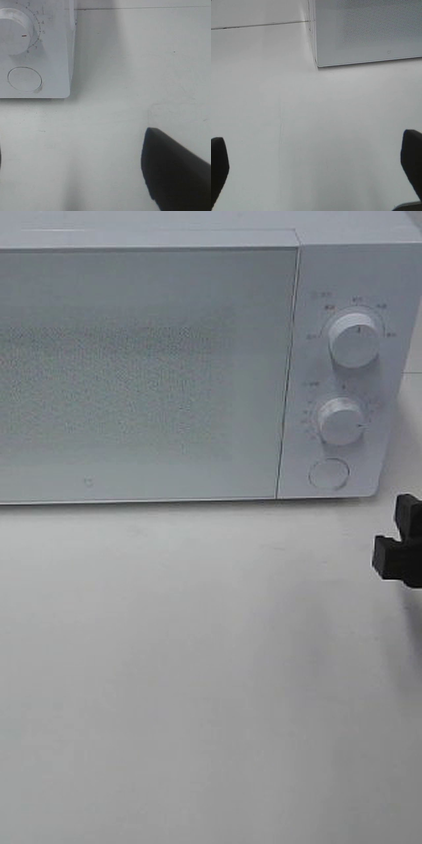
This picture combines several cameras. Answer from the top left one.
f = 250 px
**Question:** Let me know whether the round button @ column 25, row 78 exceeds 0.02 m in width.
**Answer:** yes

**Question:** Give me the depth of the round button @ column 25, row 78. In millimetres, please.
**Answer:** Maybe 262 mm.

